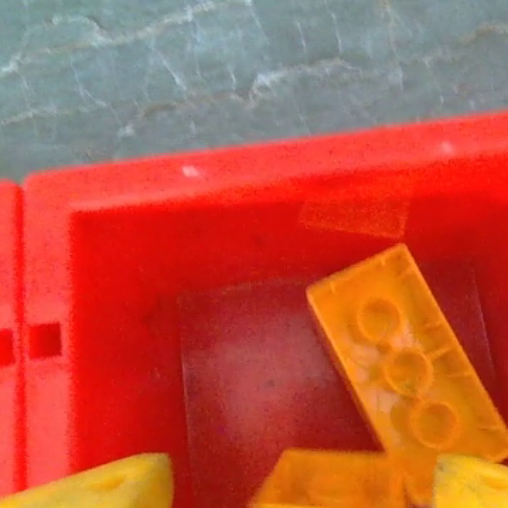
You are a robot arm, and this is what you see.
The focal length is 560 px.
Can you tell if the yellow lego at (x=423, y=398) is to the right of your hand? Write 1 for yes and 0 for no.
1
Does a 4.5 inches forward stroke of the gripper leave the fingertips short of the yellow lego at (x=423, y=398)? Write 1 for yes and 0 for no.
0
